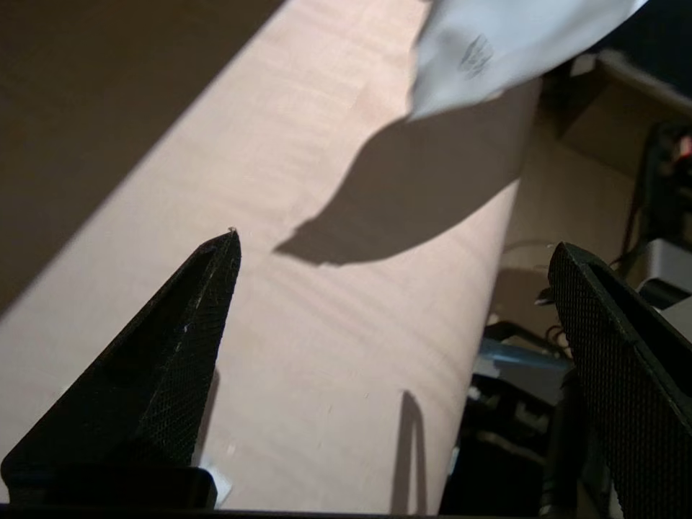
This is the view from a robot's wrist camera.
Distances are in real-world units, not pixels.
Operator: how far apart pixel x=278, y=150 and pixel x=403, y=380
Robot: About 0.149 m.
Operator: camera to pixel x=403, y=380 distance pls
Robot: About 0.229 m.
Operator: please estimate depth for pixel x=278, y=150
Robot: About 0.276 m.
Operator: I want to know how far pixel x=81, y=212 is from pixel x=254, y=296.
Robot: About 0.094 m.
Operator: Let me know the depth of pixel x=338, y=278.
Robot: About 0.245 m.
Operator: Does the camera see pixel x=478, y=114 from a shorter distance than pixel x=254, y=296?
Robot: Nope.
